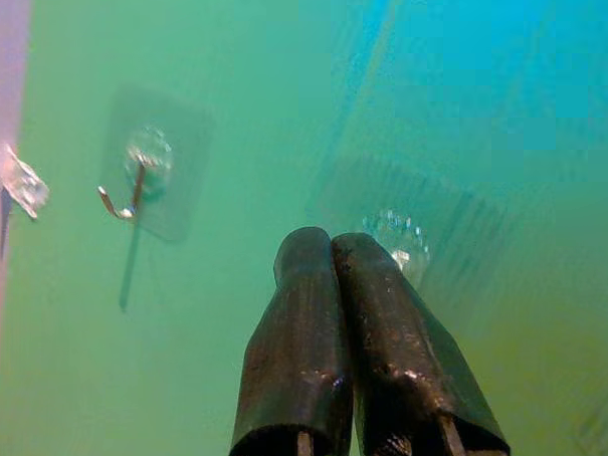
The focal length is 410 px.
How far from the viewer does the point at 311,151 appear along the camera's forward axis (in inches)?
5.70

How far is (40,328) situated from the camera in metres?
0.232

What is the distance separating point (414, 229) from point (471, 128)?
0.035 metres

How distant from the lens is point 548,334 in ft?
0.391

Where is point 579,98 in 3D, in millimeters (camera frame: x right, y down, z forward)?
(74, -35, 109)

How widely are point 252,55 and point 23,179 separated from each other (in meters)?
0.159

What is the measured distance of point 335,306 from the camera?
0.069 m

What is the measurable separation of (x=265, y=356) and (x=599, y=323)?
0.102m

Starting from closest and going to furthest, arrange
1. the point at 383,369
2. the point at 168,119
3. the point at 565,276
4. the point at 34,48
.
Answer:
the point at 383,369 → the point at 565,276 → the point at 168,119 → the point at 34,48

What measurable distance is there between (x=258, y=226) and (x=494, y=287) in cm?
8.6

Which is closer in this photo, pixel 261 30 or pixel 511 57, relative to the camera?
pixel 511 57

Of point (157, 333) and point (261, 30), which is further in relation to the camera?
point (157, 333)

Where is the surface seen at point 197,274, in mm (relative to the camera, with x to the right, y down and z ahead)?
(-46, 20, 175)

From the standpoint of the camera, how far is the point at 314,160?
0.145m

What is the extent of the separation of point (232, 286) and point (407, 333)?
114 millimetres

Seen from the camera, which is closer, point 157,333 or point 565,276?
point 565,276

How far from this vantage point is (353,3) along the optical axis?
13.3 centimetres

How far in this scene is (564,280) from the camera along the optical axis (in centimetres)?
11.5

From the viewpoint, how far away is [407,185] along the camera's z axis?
13.1 cm

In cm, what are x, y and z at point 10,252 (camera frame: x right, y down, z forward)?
(-17.6, 1.5, 23.7)

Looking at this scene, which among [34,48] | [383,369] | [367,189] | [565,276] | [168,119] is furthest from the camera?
[34,48]

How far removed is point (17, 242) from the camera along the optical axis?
0.233 metres

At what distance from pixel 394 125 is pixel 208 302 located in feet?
0.346
